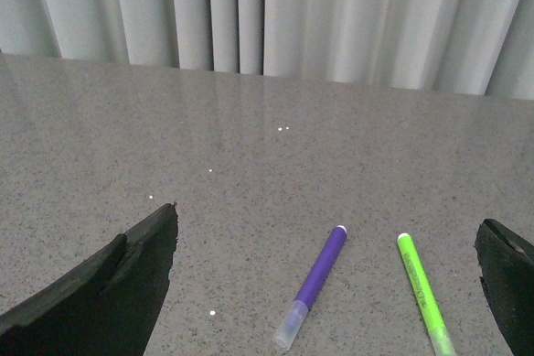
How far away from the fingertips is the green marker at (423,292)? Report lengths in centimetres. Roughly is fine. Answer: 27 centimetres
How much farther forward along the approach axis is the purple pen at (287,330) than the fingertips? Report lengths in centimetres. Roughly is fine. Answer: 10 centimetres
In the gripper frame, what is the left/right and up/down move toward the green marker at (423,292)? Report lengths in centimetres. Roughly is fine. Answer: right: 11 centimetres, down: 20 centimetres
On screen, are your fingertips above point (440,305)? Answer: yes
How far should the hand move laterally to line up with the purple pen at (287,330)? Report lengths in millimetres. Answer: left: 12 millimetres
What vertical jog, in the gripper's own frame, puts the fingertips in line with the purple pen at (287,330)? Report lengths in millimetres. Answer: down: 207 millimetres
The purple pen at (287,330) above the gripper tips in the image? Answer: no
